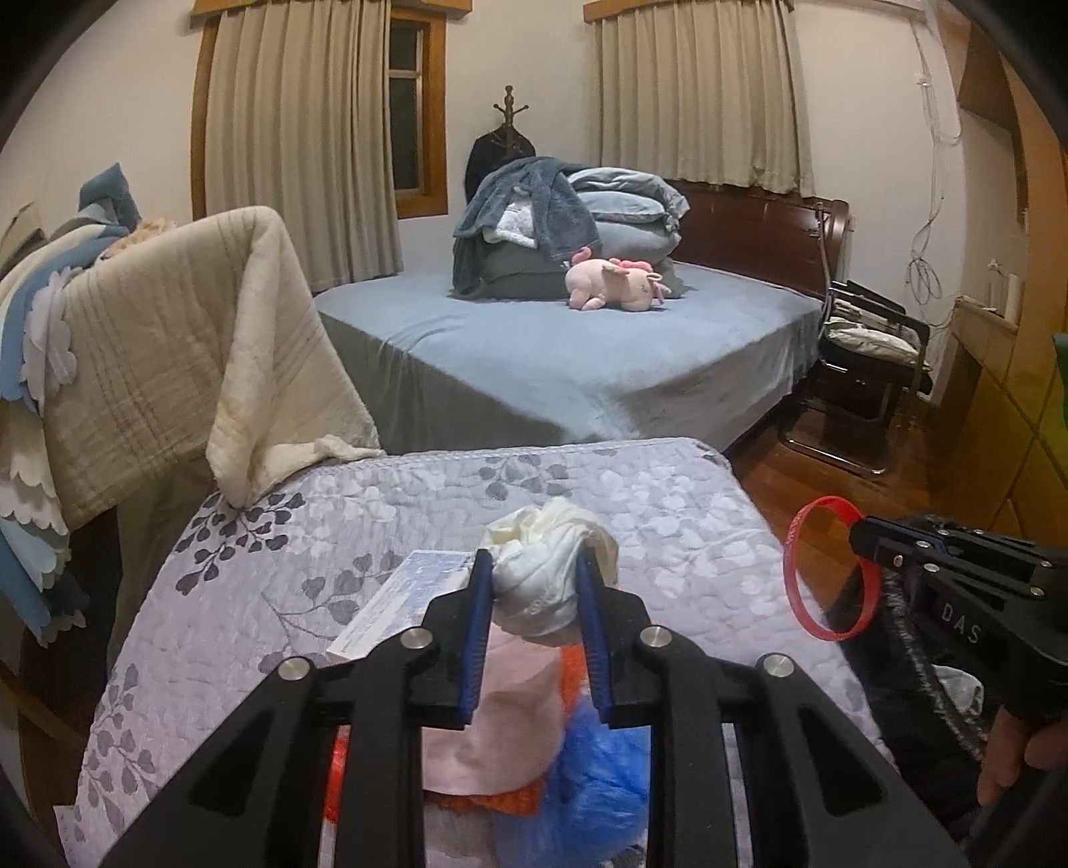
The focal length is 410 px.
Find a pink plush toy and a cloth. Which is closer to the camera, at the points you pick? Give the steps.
Pink plush toy: at (628, 284), depth ≈ 109.6 cm
Cloth: at (532, 543), depth ≈ 12.1 cm
Comparison: 12.1 < 109.6
Closer: cloth
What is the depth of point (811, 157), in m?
1.387
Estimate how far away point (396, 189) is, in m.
2.107
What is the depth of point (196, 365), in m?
0.336
